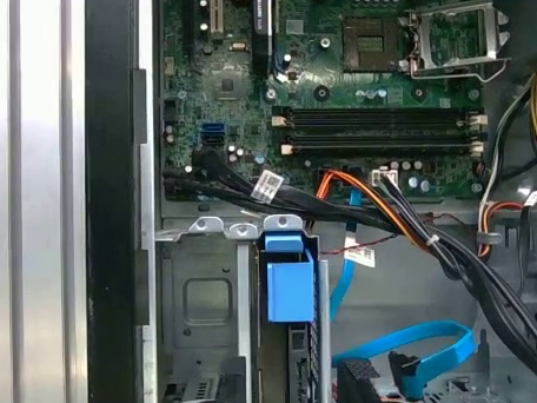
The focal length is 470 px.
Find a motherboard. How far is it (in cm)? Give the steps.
Position in the image: (299, 58)
Endpoints: (164, 56), (484, 56)
Size in the image = 484 - 164 = 320 px
Real size ~ 23.8 cm
Depth = focal length * real size / size in the image = 470 * 23.8 / 320 = 35.0 cm
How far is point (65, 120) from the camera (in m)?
0.365
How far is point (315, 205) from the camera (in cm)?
28.5
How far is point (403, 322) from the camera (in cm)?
37.2
